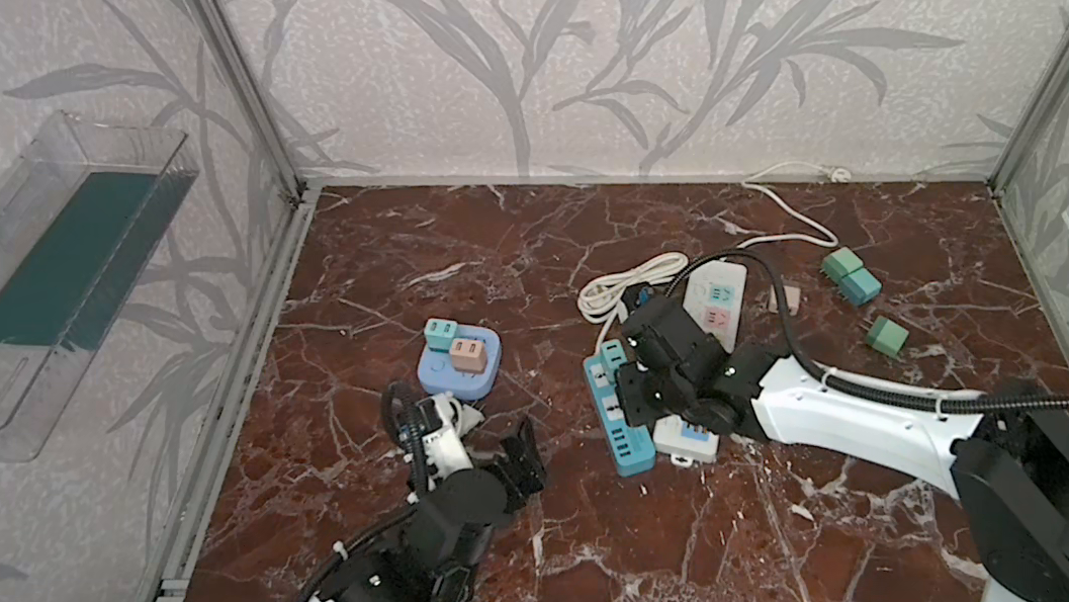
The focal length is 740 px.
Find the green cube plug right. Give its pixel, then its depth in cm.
(886, 336), 103.4 cm
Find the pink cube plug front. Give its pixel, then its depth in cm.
(468, 356), 95.1 cm
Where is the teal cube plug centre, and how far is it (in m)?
(440, 334), 0.972 m
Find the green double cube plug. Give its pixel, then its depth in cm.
(853, 278), 109.0 cm
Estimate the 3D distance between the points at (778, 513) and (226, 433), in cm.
72.1
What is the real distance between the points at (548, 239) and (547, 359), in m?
0.221
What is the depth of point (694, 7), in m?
1.052
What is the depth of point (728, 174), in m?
1.287
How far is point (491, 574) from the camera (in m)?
0.851
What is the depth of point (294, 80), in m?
1.128
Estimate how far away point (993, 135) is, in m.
1.229
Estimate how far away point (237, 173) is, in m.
1.135
